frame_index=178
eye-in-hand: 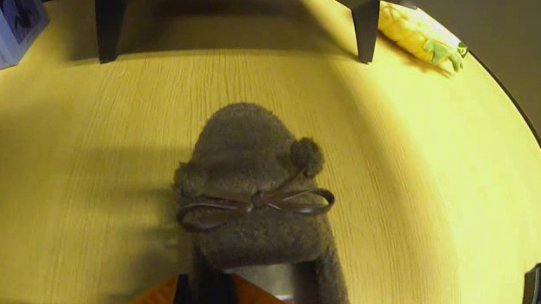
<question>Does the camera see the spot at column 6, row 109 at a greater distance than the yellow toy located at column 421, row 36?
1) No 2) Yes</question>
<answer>1</answer>
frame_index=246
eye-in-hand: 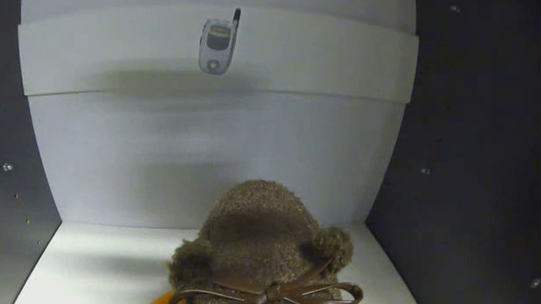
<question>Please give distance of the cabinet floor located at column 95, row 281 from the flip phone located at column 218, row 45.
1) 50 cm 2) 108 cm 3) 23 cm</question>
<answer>3</answer>
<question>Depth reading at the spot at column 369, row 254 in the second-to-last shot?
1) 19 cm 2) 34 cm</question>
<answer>1</answer>
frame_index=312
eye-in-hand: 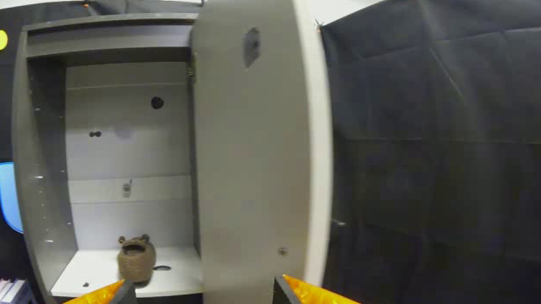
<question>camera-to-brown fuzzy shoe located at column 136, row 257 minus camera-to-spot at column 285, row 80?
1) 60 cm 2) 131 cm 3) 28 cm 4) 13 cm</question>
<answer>3</answer>
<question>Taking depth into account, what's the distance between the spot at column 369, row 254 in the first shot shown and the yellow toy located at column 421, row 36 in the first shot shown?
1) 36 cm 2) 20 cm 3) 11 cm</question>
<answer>1</answer>
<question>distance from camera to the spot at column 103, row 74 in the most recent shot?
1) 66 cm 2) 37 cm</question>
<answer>1</answer>
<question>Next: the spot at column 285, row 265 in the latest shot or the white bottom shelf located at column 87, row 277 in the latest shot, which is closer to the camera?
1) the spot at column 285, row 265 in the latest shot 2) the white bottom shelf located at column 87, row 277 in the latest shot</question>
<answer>1</answer>
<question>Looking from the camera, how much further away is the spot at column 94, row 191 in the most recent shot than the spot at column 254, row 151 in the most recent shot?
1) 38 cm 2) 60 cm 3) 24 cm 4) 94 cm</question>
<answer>1</answer>
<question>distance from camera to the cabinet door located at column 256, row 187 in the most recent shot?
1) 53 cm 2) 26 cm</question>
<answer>2</answer>
